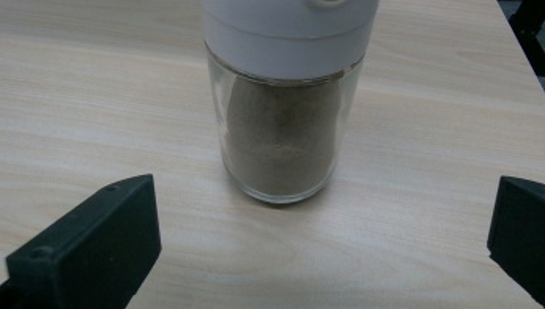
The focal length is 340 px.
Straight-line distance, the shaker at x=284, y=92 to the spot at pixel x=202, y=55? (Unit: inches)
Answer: The distance is about 6.3 inches.
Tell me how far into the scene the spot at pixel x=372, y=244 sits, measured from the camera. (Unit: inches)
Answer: Looks like 6.2 inches.
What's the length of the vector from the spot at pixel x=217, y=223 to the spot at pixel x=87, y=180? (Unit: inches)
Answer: ~2.9 inches
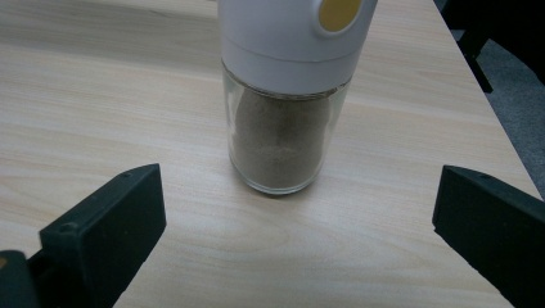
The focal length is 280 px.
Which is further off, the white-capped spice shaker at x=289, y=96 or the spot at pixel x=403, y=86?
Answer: It's the spot at pixel x=403, y=86.
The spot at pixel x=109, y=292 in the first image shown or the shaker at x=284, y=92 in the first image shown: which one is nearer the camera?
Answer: Looks like the spot at pixel x=109, y=292 in the first image shown.
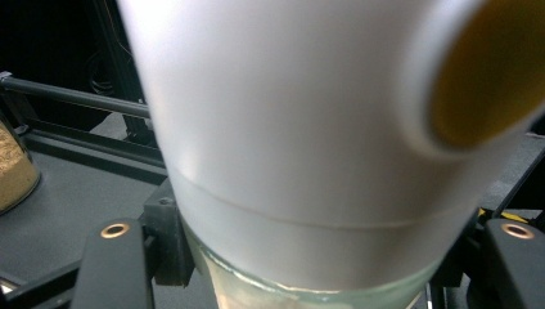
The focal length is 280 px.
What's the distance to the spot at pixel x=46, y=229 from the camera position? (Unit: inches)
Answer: Somewhere near 19.0 inches.
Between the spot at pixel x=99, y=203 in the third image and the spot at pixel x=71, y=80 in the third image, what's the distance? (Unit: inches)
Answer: It comes to 43.8 inches.
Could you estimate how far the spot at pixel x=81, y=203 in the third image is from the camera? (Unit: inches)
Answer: 20.8 inches or so.
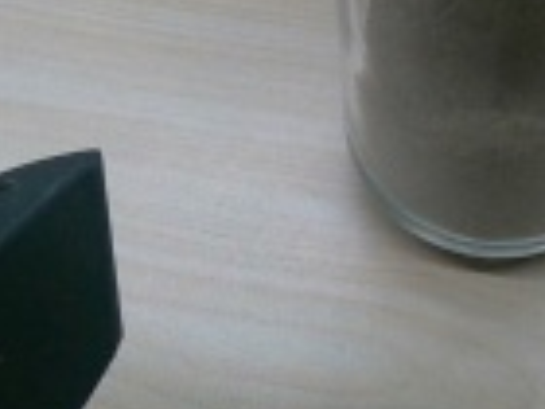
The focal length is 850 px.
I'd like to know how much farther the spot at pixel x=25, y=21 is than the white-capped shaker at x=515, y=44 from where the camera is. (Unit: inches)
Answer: My estimate is 4.2 inches.
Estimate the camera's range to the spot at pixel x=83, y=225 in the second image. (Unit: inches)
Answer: The spot at pixel x=83, y=225 in the second image sits about 2.3 inches away.
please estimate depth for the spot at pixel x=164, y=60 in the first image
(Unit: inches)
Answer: 9.8 inches or so.
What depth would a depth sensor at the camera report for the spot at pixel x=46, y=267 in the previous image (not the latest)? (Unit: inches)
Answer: Its depth is about 16.8 inches.
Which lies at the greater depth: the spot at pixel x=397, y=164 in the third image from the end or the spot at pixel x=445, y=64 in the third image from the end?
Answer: The spot at pixel x=445, y=64 in the third image from the end is deeper.
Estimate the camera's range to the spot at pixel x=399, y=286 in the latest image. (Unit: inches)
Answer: It's about 6.5 inches away.
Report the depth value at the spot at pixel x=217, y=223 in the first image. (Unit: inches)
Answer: Roughly 6.5 inches from the viewpoint.
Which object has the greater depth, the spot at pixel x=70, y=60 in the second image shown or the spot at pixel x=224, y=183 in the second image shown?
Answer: I'd go with the spot at pixel x=70, y=60 in the second image shown.
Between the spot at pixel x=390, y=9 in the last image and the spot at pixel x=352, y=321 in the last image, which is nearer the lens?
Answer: The spot at pixel x=390, y=9 in the last image, by the look of it.
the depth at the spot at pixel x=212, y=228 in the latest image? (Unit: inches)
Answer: The camera is 7.0 inches from the spot at pixel x=212, y=228 in the latest image.
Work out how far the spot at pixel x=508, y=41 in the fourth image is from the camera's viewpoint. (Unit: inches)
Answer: It's 4.4 inches away.
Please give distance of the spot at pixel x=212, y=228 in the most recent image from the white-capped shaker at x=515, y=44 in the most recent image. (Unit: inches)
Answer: Roughly 3.3 inches.
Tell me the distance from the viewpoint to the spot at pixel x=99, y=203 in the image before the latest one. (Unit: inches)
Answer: Roughly 20.9 inches.
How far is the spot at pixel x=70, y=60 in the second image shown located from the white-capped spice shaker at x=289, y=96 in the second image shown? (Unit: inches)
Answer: I get 9.4 inches.
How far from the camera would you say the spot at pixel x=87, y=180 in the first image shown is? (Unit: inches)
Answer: About 7.0 inches.
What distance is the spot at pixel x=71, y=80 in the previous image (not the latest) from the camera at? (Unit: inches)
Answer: That's 52.2 inches.
